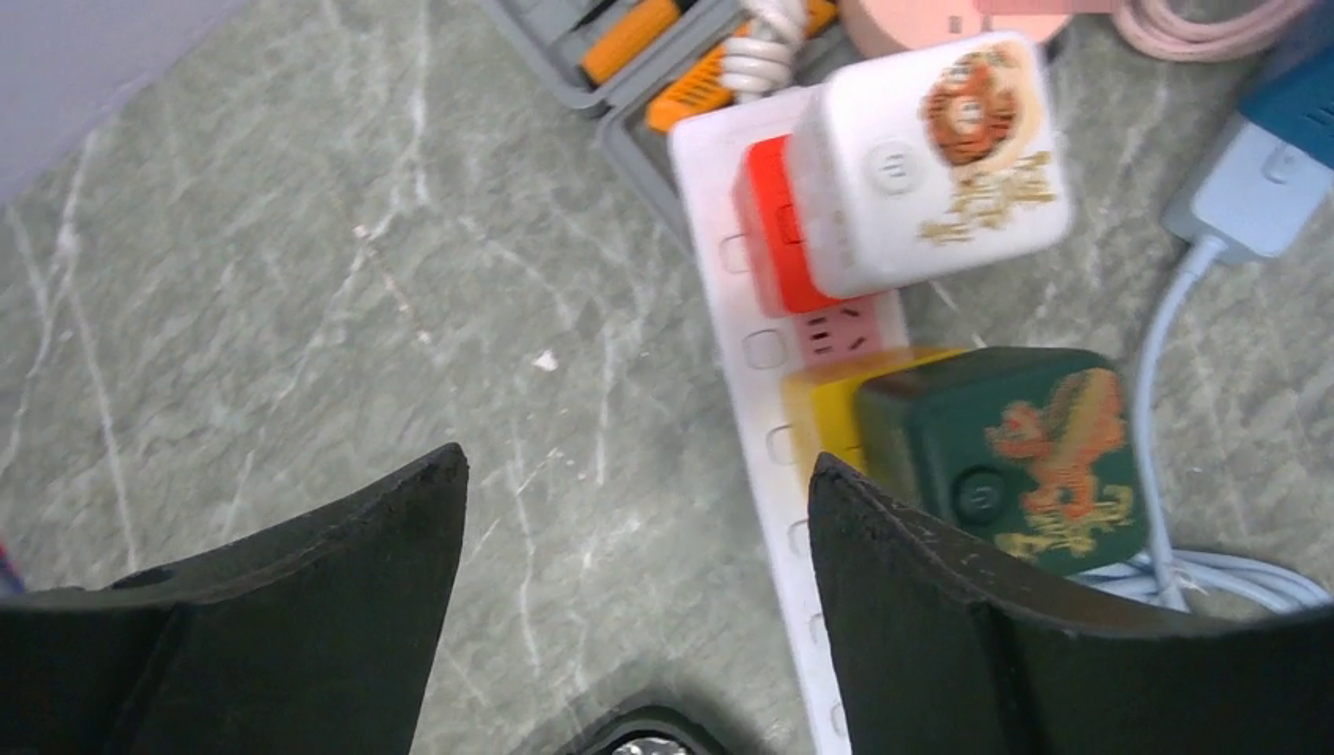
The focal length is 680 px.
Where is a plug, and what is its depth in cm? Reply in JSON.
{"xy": [1252, 192], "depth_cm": 29.1}
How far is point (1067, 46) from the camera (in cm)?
32.8
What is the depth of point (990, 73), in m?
0.166
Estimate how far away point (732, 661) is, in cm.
33.9
